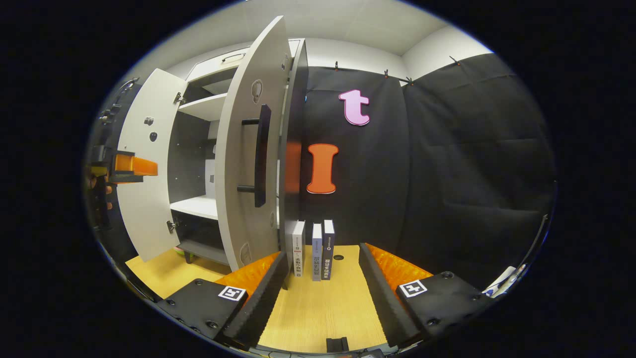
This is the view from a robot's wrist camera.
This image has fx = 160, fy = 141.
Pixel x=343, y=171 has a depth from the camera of 88 centimetres.
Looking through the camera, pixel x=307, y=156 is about 87 centimetres away.
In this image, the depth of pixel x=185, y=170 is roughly 53 centimetres.
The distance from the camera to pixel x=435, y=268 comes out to 59 centimetres.
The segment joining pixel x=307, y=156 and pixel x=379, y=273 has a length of 82 centimetres.
